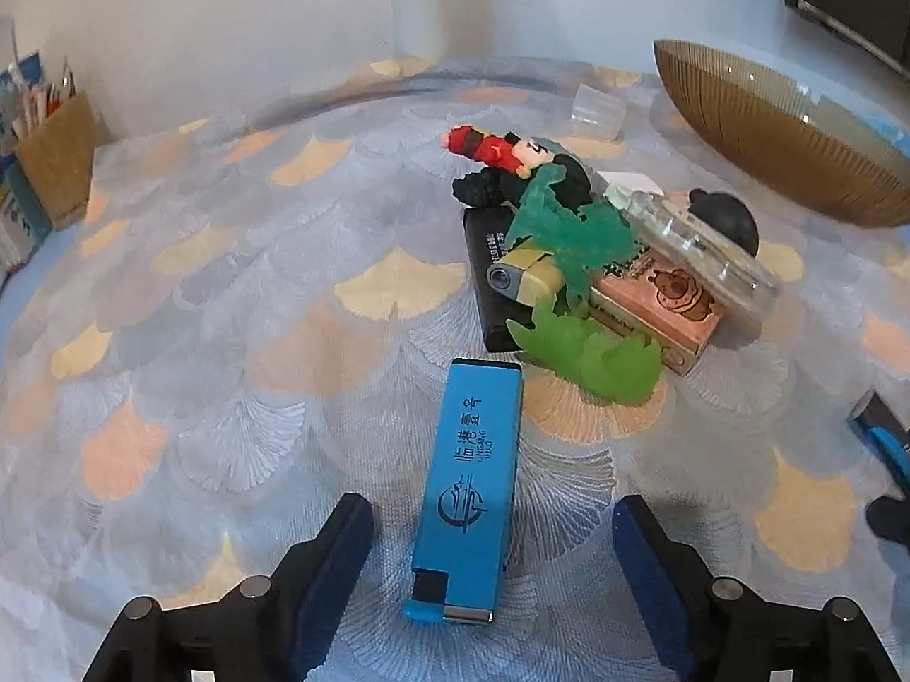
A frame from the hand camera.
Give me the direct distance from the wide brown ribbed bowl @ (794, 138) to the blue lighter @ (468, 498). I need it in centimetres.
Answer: 25.0cm or so.
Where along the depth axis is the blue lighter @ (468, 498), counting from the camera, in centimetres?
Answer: It's roughly 11.3cm from the lens.
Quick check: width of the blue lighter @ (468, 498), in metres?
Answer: Approximately 0.023m.
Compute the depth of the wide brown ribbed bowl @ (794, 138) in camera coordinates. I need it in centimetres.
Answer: Somewhere near 16.7cm.
